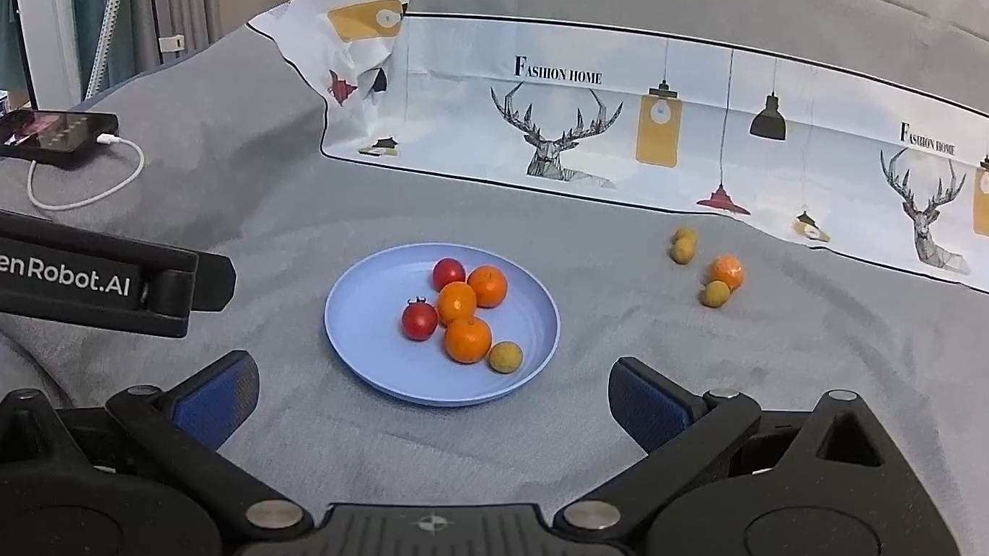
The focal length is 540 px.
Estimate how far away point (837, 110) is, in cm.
59.9
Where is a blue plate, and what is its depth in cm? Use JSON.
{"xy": [367, 361], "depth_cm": 42.0}
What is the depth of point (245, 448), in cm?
34.5
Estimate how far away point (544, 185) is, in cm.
67.3
